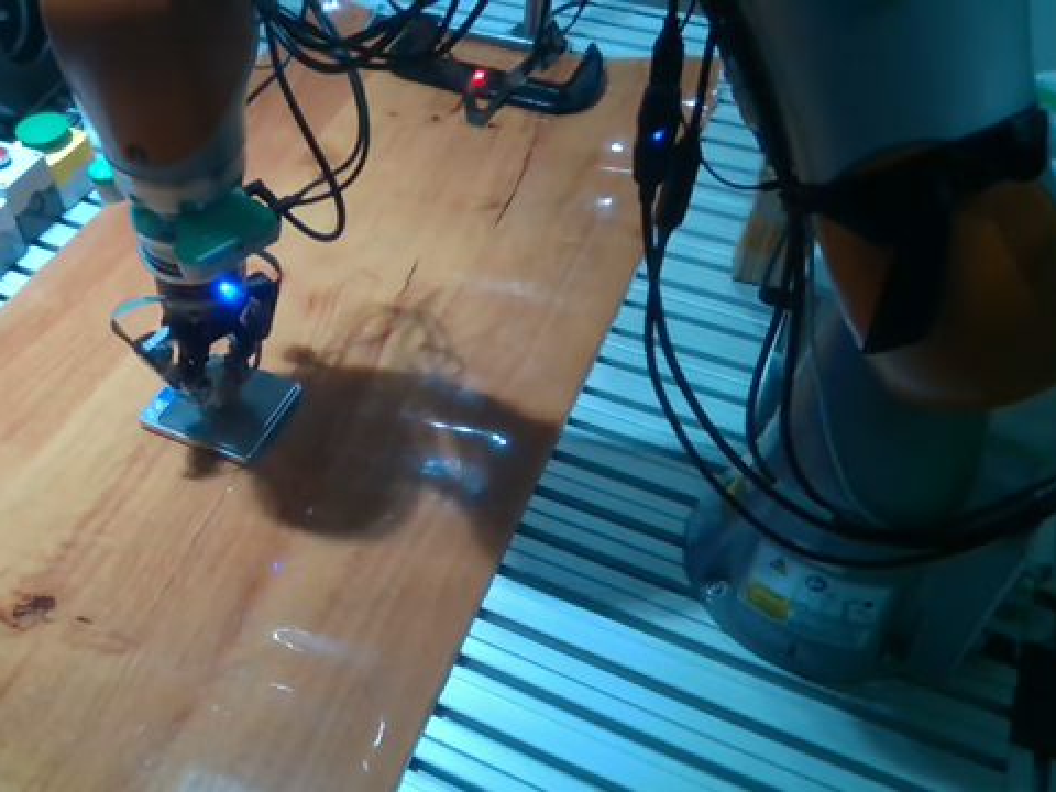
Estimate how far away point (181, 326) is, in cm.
85.3
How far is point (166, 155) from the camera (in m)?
0.685
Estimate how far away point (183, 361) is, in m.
0.911
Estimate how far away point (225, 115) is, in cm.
68.7
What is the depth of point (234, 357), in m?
0.951
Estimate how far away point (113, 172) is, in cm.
72.4
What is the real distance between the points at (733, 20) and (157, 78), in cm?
33.8
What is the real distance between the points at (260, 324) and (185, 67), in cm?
32.4
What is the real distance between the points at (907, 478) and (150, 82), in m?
0.545
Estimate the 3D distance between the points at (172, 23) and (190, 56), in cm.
2.5
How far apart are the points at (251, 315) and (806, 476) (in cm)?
49.5
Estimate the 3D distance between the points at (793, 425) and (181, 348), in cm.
50.9
